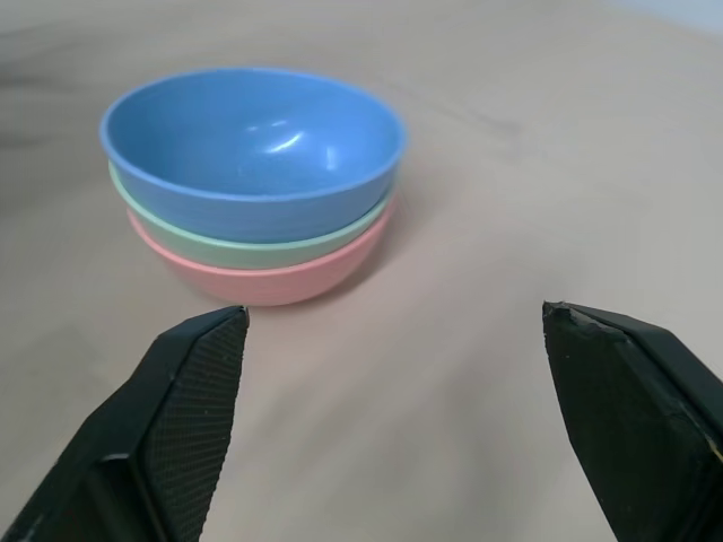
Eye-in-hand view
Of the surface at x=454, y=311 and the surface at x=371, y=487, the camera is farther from the surface at x=454, y=311.
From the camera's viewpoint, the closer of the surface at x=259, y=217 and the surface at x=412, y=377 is the surface at x=259, y=217.
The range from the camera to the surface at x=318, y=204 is 177 millimeters.
